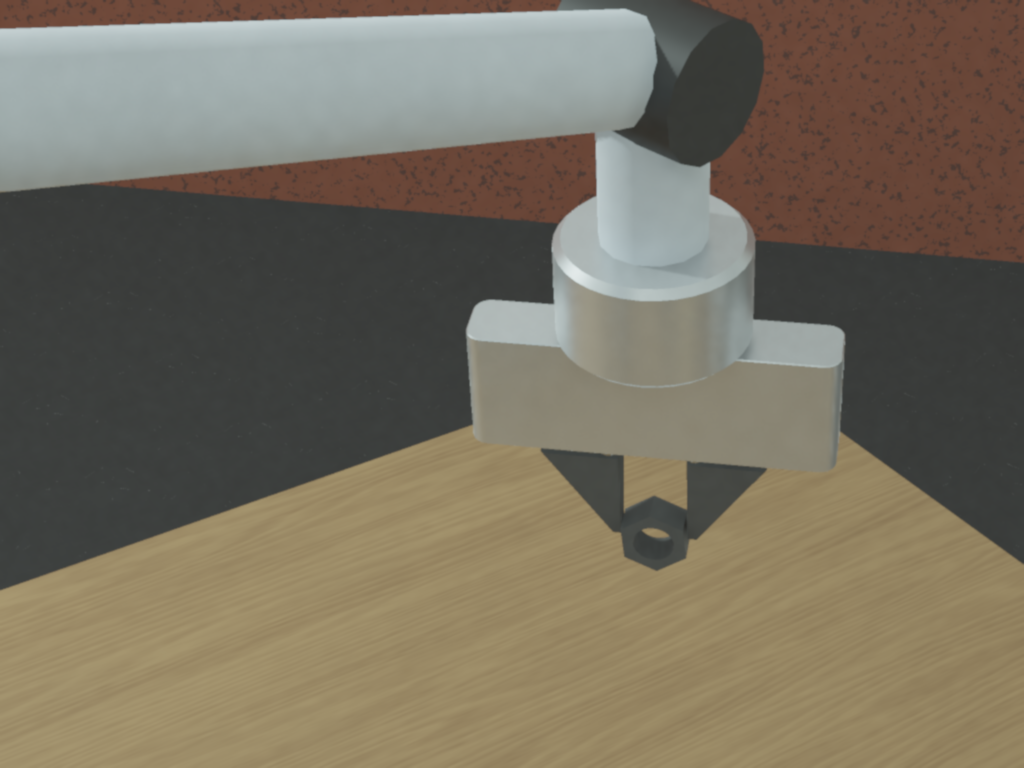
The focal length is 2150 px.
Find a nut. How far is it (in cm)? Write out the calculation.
Pixel: (654, 547)
Endpoints: (651, 497), (658, 570)
Apparent size = sqrt((658 - 651)**2 + (570 - 497)**2) = 73 px
Actual size ~ 3.2 cm
Distance from the camera = focal length * actual size / apparent size = 2150 * 3.2 / 73 = 94.2 cm
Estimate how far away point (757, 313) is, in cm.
281.0
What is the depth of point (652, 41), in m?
0.72
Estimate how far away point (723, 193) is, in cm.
294.2
